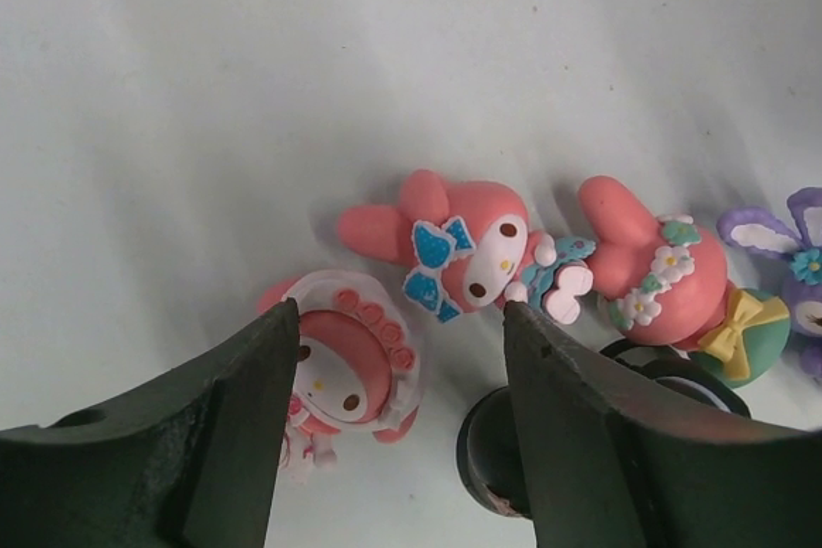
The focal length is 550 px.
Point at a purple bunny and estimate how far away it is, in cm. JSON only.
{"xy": [817, 290], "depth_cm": 18.8}
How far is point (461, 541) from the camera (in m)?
0.19
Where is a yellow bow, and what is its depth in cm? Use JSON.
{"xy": [722, 343], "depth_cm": 17.3}
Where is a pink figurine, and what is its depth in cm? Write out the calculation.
Pixel: (461, 237)
Endpoints: (398, 204), (573, 319)
Size in the image = √((573 − 398)² + (319 − 204)²) = 209 px
Actual size ≈ 6.3 cm
Depth = focal length × actual size ÷ size in the image = 550 × 6.3 ÷ 209 = 16.6 cm
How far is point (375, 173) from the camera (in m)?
0.19
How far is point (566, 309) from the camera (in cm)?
16.6
